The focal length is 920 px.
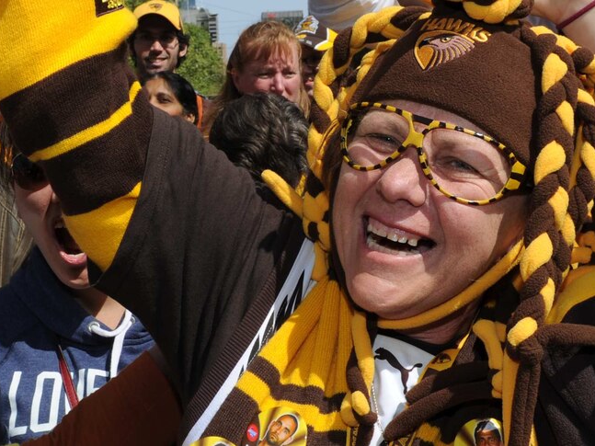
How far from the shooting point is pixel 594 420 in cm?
145

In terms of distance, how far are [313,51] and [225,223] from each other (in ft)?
9.89

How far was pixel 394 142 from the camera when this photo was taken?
1711mm

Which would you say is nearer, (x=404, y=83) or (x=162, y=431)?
(x=404, y=83)

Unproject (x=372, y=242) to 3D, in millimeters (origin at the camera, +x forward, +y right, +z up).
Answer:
(1702, 140, -36)

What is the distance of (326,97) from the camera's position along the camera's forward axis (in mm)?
1872

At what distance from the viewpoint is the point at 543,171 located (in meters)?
1.57

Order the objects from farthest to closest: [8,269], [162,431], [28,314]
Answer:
[8,269] > [28,314] > [162,431]

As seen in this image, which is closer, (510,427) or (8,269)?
(510,427)

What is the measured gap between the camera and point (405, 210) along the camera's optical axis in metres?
1.66

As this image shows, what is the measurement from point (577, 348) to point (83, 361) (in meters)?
1.44

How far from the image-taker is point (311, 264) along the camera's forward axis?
5.86 feet

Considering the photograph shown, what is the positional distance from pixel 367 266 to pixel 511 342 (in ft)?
0.99

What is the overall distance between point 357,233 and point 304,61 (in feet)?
10.1

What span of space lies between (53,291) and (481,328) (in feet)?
4.21

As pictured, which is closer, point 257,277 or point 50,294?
point 257,277

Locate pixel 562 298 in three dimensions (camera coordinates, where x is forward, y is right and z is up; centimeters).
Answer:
(166, 48, -14)

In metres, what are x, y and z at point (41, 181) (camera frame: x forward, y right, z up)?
(2.35, -0.65, 0.11)

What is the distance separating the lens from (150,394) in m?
1.95

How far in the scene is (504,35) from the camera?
1.66 m

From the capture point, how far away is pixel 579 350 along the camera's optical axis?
4.98ft

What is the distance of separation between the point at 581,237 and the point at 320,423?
0.61 metres

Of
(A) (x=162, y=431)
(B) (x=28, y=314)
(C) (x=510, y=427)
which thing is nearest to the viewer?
(C) (x=510, y=427)
